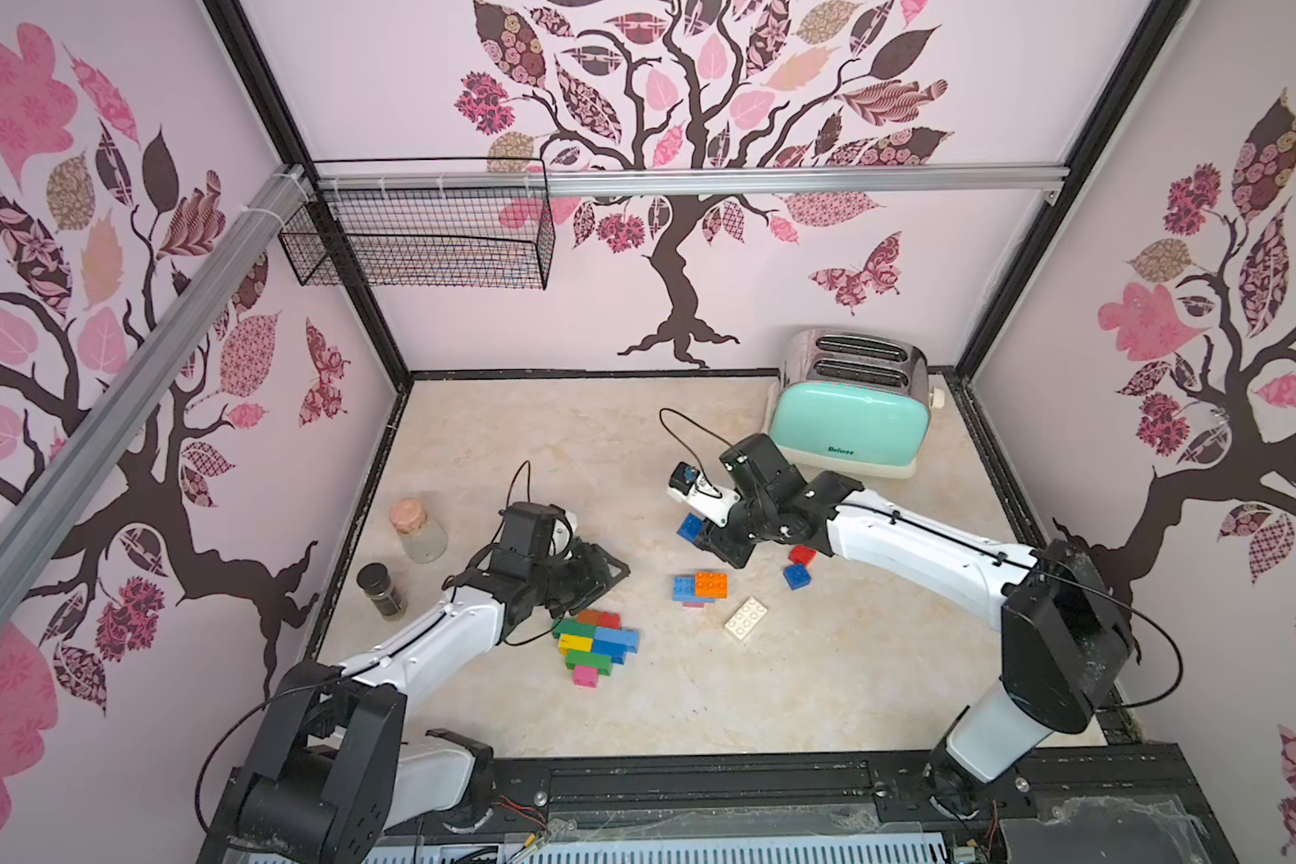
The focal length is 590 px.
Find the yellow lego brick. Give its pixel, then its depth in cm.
(566, 643), 85.3 cm
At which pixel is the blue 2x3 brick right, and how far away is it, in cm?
(617, 652), 86.6 cm
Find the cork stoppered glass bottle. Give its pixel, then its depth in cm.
(422, 537), 91.7 cm
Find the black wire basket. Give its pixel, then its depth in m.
(358, 225), 0.967 m
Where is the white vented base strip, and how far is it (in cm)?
(532, 862), 70.8 cm
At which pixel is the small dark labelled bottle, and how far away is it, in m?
(373, 578), 0.838 m
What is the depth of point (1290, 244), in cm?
63.9
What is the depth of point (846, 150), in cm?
93.8
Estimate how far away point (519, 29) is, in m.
0.796
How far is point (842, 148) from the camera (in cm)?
93.6
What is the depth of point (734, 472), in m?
0.694
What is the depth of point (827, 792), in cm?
76.9
